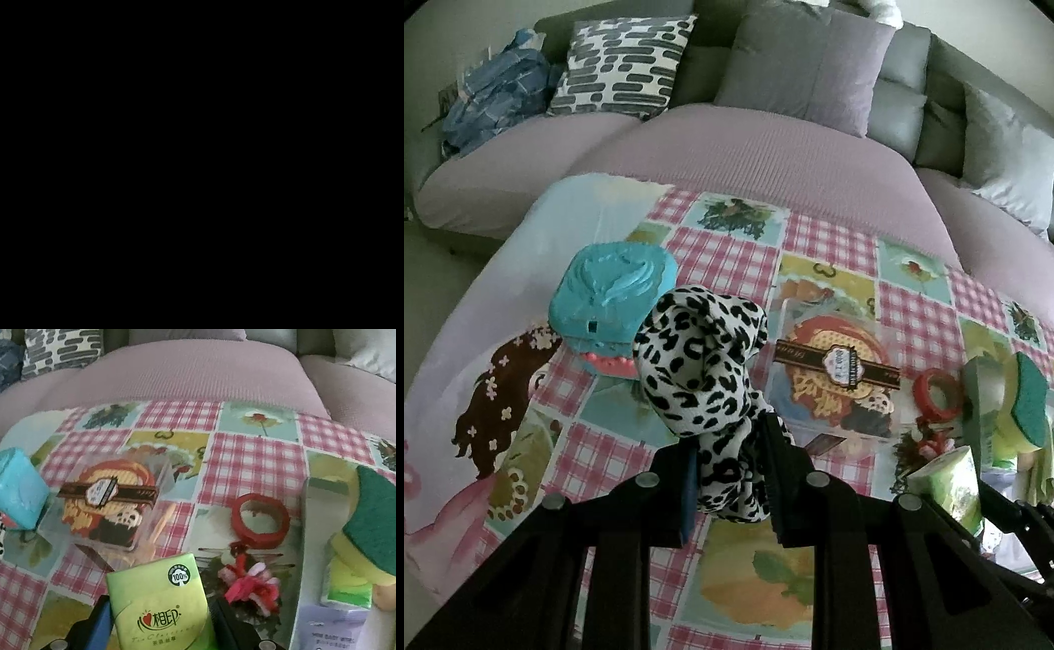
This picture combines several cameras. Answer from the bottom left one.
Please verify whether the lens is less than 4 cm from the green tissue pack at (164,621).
No
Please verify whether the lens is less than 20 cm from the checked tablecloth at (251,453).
No
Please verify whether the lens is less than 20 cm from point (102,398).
No
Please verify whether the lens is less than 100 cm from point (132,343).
Yes
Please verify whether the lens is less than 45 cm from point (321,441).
Yes
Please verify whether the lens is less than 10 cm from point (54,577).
No
